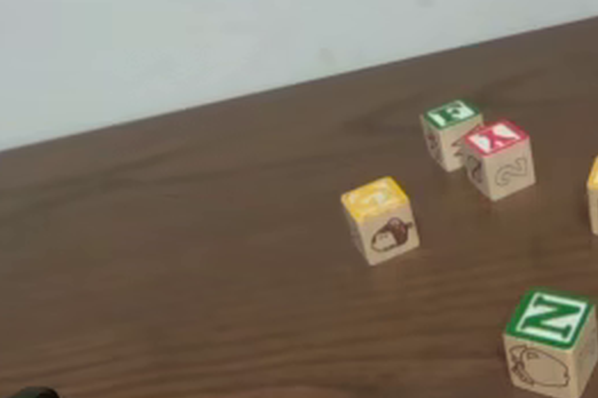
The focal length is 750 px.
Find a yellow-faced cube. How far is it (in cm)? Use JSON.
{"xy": [376, 204], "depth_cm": 38.7}
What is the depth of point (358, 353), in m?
0.341
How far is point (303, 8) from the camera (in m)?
0.593
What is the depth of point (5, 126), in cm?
62.5
